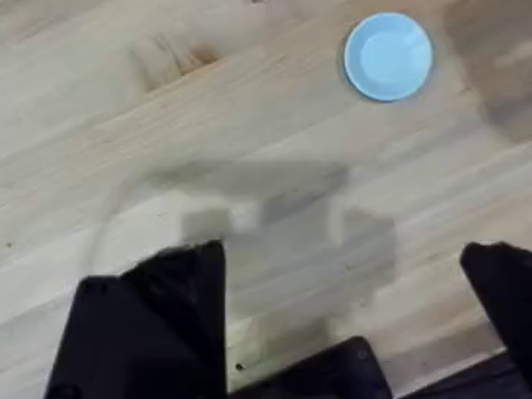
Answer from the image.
With the gripper opened to 3 centimetres, will the light blue plate fit between the fingers? (Y/N)
N.

How far does the light blue plate lie from the point of view of this shot?
About 49 centimetres.

